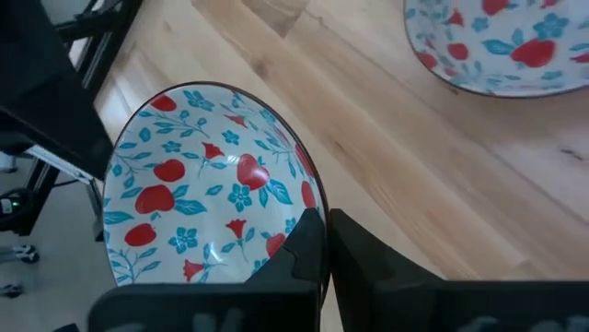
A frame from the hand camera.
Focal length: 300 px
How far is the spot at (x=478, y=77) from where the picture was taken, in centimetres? around 17.1 centimetres
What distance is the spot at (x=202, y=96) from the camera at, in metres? around 0.129 metres
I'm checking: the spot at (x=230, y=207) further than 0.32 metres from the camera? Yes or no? no
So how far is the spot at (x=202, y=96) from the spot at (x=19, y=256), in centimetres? around 253.1 centimetres
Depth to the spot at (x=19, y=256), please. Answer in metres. around 1.885 metres
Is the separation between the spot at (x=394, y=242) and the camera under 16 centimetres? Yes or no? no
